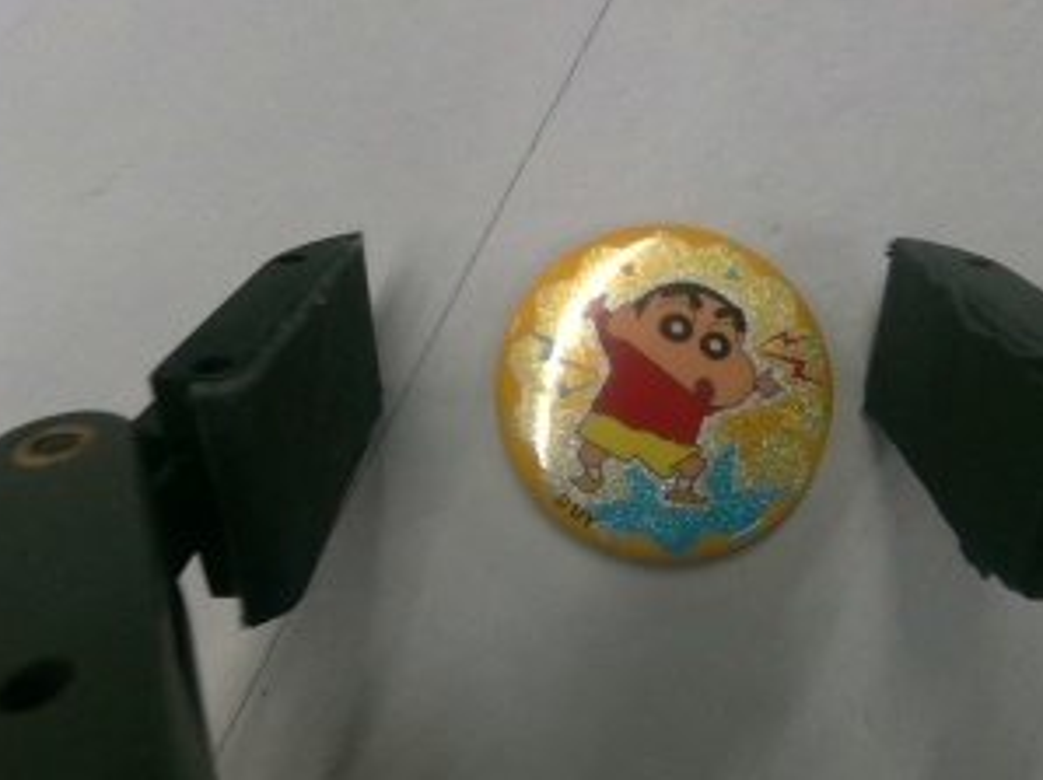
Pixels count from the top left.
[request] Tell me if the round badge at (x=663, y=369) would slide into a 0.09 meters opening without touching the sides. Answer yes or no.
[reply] Yes.
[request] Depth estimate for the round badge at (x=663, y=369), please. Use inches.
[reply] Approximately 3.9 inches.
